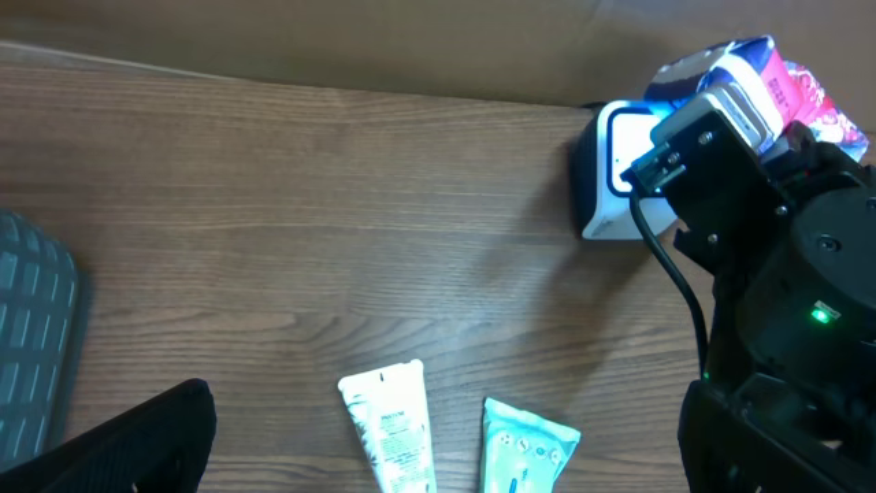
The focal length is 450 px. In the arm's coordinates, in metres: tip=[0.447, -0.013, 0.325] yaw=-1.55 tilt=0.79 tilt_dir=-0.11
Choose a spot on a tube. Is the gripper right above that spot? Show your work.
Tube: pixel (385, 392)
Spot straight below the gripper: (392, 399)
Gap right in the picture ≈ -0.006 m
Gap up in the picture ≈ 0.006 m
Picture right, in the arm's axes = (cos(yaw), sin(yaw)) = (cos(-1.55), sin(-1.55)) = (0.021, -1.000)
Picture up, in the arm's axes = (-sin(yaw), cos(yaw)) = (1.000, 0.021)
Move = gap right × picture right + gap up × picture up = -0.006 × (0.021, -1.000) + 0.006 × (1.000, 0.021) = (0.006, 0.006) m
New position = tip + move = (0.447, -0.013) + (0.006, 0.006) = (0.453, -0.007) m
Distance to move = √(0.006² + 0.006²) = 0.008 m
Lined up (within 0.02 m)? 0.008 < 0.02, so yes
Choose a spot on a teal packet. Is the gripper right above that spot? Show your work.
Teal packet: pixel (530, 444)
Spot straight below the gripper: (392, 399)
Gap right in the picture ≈ 0.121 m
Gap up in the picture ≈ -0.037 m
Picture right, in the arm's axes = (cos(yaw), sin(yaw)) = (cos(-1.55), sin(-1.55)) = (0.021, -1.000)
Picture up, in the arm's axes = (-sin(yaw), cos(yaw)) = (1.000, 0.021)
Move = gap right × picture right + gap up × picture up = 0.121 × (0.021, -1.000) + (-0.037) × (1.000, 0.021) = (-0.034, -0.122) m
New position = tip + move = (0.447, -0.013) + (-0.034, -0.122) = (0.413, -0.135) m
Distance to move = √((-0.034)² + (-0.122)²) = 0.127 m
Lined up (within 0.02 m)? 0.127 ≥ 0.02, so no
